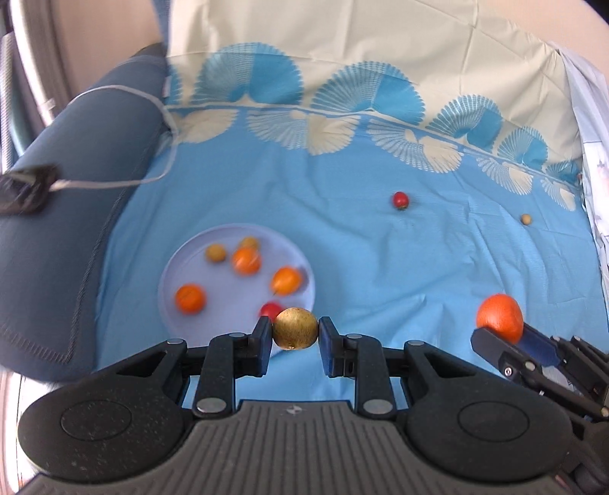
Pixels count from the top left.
Checking: how far is the brown fruit at (295, 328) from my camera right now?
1) 18.8 centimeters
2) 13.0 centimeters
-> 2
Checking: how far is the spot at (82, 310) from my camera right now?
1) 40.4 centimeters
2) 28.0 centimeters
3) 19.4 centimeters
-> 2
Checking: how far is the spot at (270, 56) from my camera right now?
1) 30.6 centimeters
2) 50.2 centimeters
3) 82.4 centimeters
-> 2
Checking: how far is the spot at (426, 140) from my camera right now?
1) 109.7 centimeters
2) 60.1 centimeters
-> 2
Checking: how far is the spot at (531, 184) from my camera right now?
1) 42.3 centimeters
2) 20.8 centimeters
3) 29.6 centimeters
4) 60.4 centimeters
-> 4
